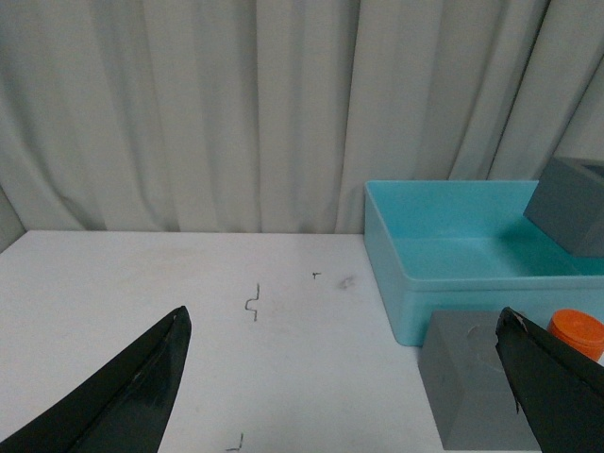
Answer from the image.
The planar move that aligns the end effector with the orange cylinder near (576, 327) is 238 millimetres right and 173 millimetres down.
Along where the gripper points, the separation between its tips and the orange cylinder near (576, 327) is 169 millimetres.
